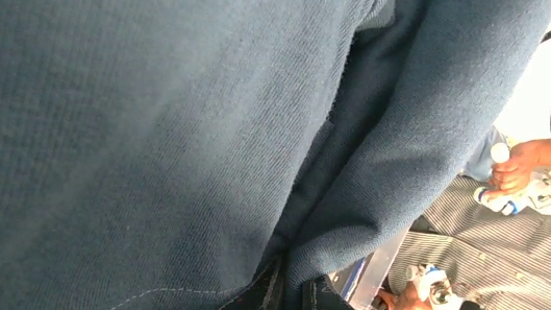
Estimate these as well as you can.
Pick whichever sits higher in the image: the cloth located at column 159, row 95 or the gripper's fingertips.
The cloth located at column 159, row 95
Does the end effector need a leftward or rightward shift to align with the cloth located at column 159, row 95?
Left
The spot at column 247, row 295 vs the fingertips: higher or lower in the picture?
Lower
